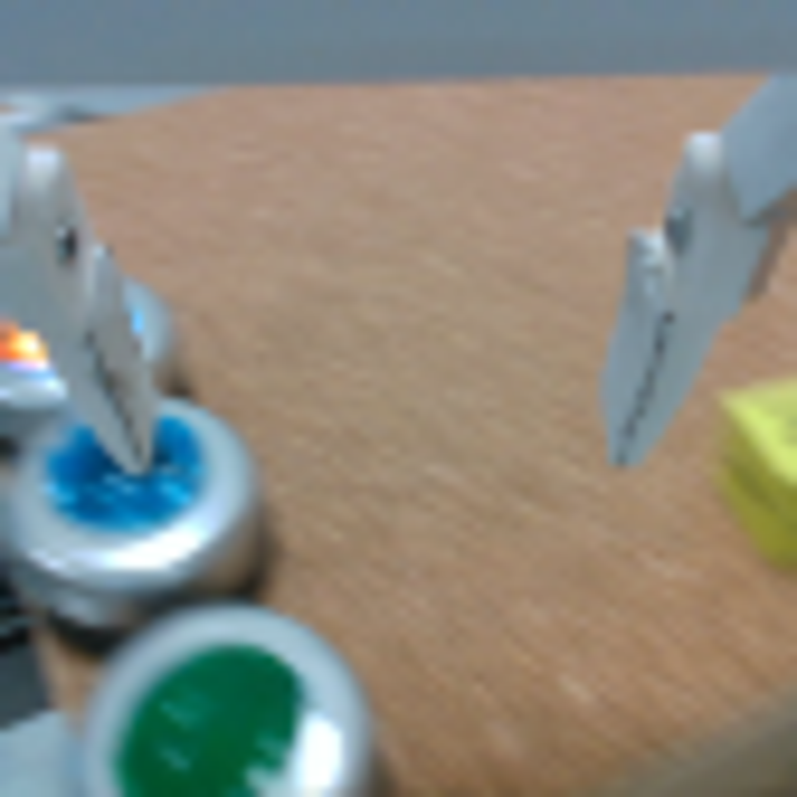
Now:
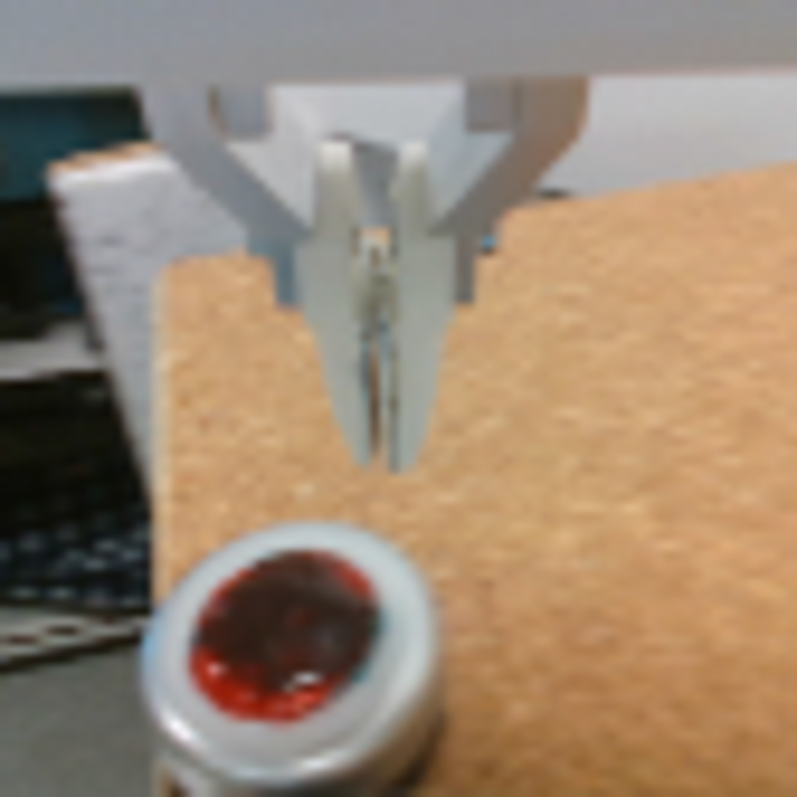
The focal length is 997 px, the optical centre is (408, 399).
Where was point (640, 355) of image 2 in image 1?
[304, 173]
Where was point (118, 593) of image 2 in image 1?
out of view
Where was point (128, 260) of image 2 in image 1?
out of view
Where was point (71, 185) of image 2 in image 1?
out of view
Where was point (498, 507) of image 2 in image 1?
[206, 276]
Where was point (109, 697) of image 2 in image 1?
out of view
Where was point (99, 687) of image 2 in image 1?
out of view
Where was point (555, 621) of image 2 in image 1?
[251, 331]
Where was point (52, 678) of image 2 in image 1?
out of view
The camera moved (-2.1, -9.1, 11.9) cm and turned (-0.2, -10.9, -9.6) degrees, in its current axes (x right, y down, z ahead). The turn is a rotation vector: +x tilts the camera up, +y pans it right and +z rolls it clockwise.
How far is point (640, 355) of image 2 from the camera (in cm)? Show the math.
Same point in image 1: (304, 173)
Lens distortion: small
With the camera's turn undone = (304, 173) rotated by (0.2, 10.9, 9.6) degrees = (533, 171)
Disparity in y = 171 − 355 = -184 px
Pixels from centre = 171 − 399 = -228 px
Depth = (focal length × move down − pixels from centre × move ahead) / disparity = (997 × (-9.1) − (-228) × 11.9) / (-184) = (-9072.7 − (-2713.2)) / (-184) = -6359.5 / (-184) = 34.6 cm
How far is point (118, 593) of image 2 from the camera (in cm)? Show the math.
Same point in image 1: out of view, so can't triangulate
Depth by eye ≈ 166.1 cm
